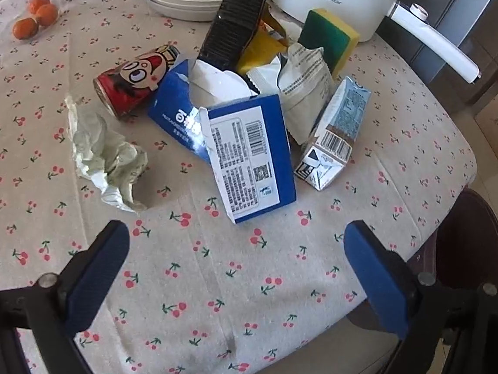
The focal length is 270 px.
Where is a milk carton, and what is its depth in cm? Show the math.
Location: (334, 137)
Edges: (315, 124), (353, 144)
Size in the image = sqrt((353 - 315)**2 + (144 - 124)**2) = 43 px
Actual size ~ 3.6 cm
Depth = focal length * actual size / size in the image = 270 * 3.6 / 43 = 22.6 cm
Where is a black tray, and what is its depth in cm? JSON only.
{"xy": [239, 15], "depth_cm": 18.7}
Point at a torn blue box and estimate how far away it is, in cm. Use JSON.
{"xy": [247, 158], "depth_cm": 19.4}
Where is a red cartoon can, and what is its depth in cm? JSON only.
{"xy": [137, 80], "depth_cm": 22.4}
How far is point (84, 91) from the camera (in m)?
0.260
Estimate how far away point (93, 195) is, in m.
0.206
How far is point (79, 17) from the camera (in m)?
0.328
